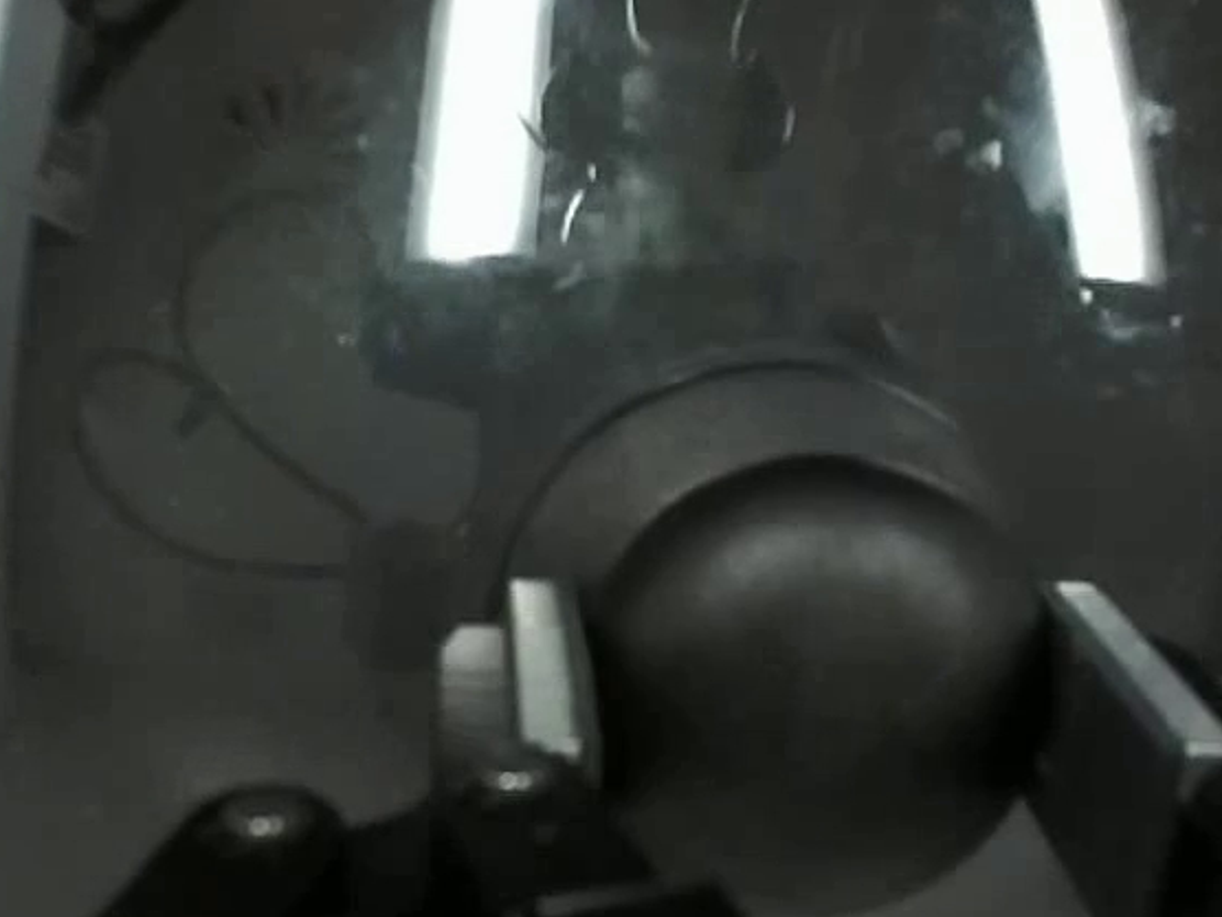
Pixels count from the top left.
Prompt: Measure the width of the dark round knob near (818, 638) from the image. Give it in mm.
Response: 40 mm.

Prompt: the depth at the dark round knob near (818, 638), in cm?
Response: 14.8 cm.

